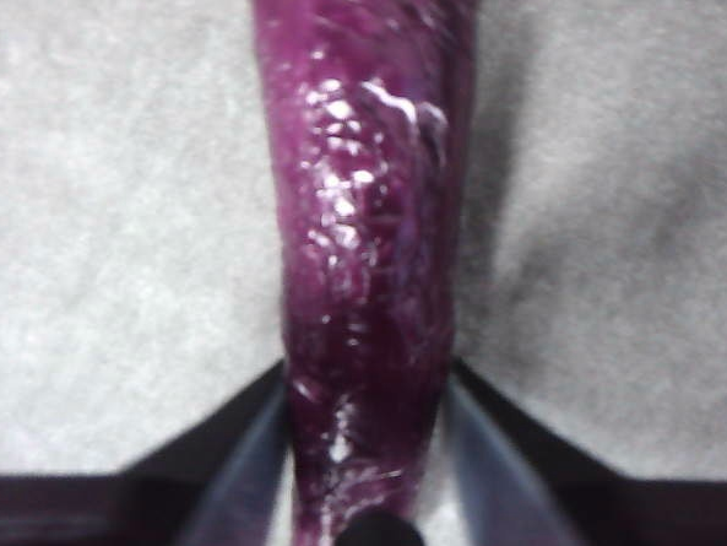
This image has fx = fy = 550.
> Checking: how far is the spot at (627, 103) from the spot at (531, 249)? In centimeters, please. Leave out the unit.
3.7
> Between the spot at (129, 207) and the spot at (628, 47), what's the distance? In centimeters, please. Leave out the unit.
12.4
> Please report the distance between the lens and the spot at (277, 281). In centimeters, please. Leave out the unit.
13.8
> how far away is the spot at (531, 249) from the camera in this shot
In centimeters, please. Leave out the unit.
12.7
